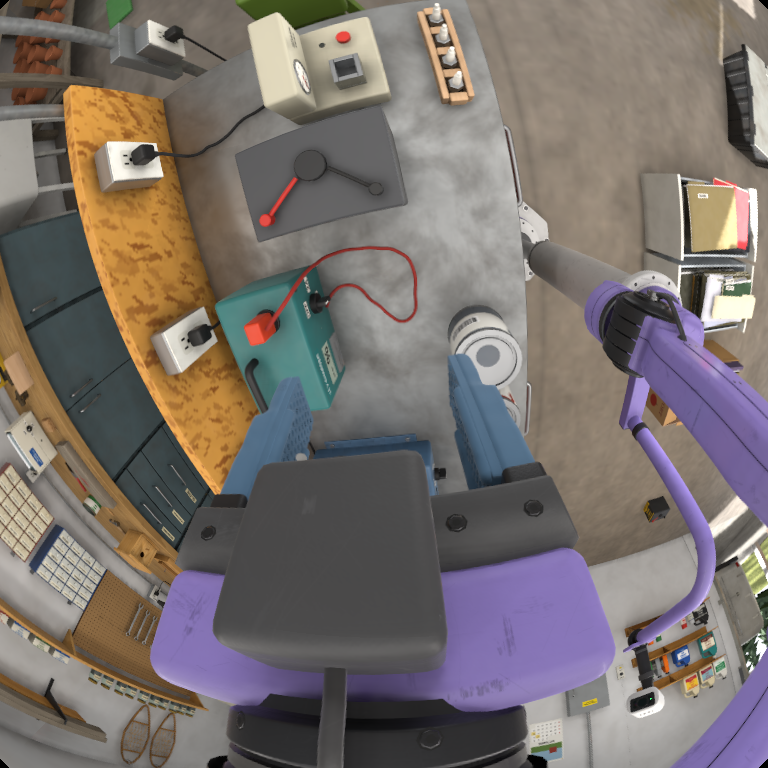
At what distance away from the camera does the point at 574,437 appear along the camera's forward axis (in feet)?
5.695

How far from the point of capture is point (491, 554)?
0.056 metres

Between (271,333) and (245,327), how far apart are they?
4.1cm

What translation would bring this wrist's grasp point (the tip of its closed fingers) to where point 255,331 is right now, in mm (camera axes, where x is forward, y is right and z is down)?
(248, -169, -73)

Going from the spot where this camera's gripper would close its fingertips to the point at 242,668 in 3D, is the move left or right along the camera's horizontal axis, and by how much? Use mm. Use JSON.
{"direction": "left", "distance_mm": 22}

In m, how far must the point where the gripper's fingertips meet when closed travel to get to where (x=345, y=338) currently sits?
0.466

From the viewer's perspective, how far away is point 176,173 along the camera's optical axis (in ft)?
1.456

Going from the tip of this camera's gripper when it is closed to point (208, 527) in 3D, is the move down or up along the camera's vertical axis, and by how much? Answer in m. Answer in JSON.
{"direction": "down", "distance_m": 0.034}

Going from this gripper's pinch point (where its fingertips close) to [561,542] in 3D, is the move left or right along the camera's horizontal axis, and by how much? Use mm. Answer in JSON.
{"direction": "right", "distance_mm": 40}

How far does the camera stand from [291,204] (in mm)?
344

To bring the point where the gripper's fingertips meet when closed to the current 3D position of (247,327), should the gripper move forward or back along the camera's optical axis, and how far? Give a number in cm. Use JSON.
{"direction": "forward", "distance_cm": 24.6}

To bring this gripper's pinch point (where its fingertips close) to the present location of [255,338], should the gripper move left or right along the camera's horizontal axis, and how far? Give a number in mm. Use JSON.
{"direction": "left", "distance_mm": 171}

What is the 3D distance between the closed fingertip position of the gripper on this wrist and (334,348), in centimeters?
43.0

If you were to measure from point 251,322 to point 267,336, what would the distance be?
1.18 inches

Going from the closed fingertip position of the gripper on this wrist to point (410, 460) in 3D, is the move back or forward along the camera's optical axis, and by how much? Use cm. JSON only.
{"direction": "back", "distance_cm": 10.5}

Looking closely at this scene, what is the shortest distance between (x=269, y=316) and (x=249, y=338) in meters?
0.044

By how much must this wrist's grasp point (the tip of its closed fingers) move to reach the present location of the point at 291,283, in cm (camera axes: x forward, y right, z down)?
(27.4, -12.8, -14.6)

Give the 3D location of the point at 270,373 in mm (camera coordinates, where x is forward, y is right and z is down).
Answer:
(501, -184, -17)

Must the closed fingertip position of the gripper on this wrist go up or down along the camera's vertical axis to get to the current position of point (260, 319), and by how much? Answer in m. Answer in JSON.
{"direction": "up", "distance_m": 0.090}

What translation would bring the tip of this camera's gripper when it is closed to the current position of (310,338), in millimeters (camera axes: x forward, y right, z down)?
(321, -108, -72)
